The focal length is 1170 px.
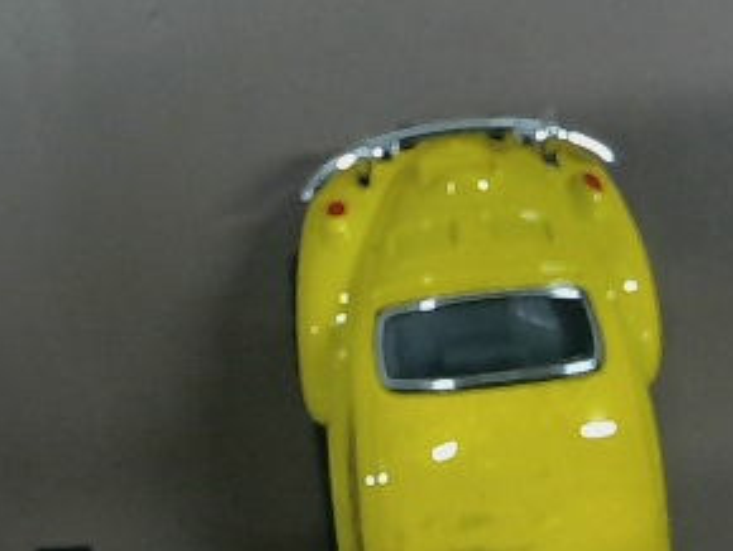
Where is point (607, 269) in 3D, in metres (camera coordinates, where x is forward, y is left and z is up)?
(0.147, -0.030, 0.001)

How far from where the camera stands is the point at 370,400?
0.468 feet

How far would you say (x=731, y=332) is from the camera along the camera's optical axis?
17.3 centimetres

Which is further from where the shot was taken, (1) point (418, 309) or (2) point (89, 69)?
(2) point (89, 69)

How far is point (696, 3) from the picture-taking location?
16.2 centimetres

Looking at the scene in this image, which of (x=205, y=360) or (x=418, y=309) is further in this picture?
(x=205, y=360)

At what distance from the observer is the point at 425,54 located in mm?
163

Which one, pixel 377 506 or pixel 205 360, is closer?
pixel 377 506

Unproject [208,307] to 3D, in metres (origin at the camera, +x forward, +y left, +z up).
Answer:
(0.171, 0.023, -0.004)

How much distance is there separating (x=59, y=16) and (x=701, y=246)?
0.319 feet

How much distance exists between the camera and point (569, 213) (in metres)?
0.15

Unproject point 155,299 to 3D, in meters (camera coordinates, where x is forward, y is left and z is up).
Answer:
(0.171, 0.031, -0.003)

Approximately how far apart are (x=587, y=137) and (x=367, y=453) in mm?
56

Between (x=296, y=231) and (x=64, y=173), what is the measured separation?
34 mm

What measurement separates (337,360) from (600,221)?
38mm

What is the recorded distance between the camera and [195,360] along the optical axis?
173 mm

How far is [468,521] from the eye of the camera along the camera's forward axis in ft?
0.46

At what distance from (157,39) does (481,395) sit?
0.07 meters

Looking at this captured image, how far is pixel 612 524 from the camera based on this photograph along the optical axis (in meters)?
0.14

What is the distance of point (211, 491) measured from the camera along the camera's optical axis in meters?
0.18

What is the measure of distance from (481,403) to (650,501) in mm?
24
